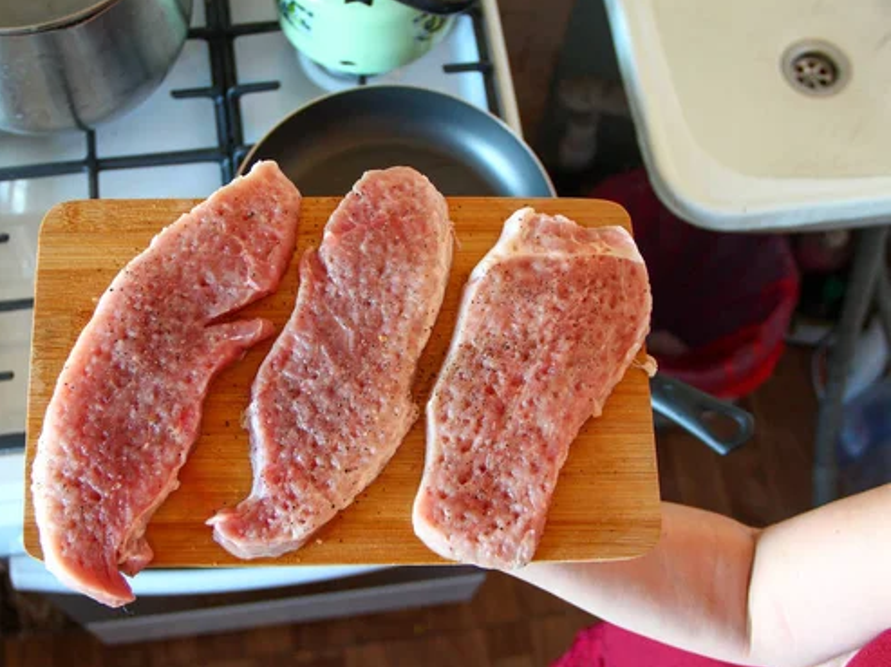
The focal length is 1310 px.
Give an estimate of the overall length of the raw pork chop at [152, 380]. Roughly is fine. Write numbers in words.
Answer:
Ten inches.
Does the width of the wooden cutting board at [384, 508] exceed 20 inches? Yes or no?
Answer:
No.
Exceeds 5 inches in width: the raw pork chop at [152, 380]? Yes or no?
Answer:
No.
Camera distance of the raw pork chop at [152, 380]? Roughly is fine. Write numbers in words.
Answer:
Twenty-eight inches.
